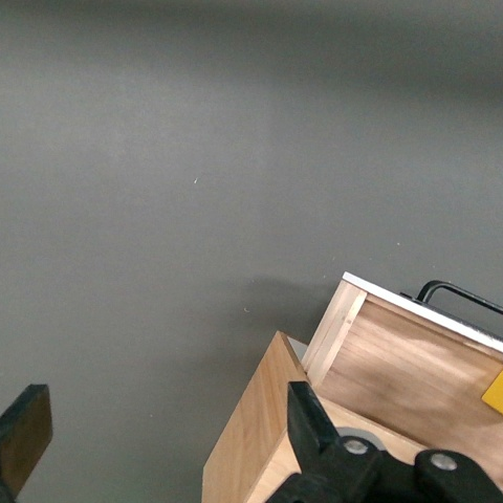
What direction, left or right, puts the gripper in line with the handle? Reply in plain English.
Relative to my fingers, the handle is on my right.

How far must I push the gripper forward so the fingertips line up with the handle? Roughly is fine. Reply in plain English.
The gripper's remaining advance to be level with the handle is 27 centimeters.

